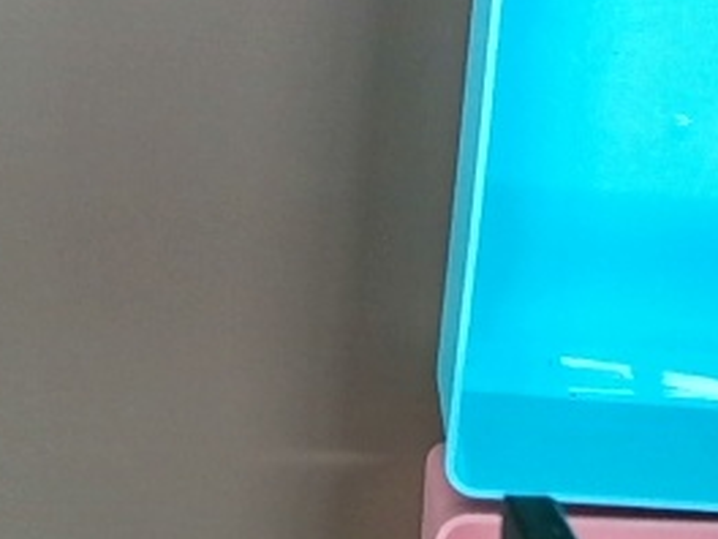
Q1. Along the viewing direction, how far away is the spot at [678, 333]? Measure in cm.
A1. 58.0

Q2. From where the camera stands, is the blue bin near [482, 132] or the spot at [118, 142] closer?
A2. blue bin near [482, 132]

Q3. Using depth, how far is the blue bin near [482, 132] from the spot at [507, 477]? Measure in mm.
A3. 155

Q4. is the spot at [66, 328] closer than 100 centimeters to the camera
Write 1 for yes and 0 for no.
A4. 1

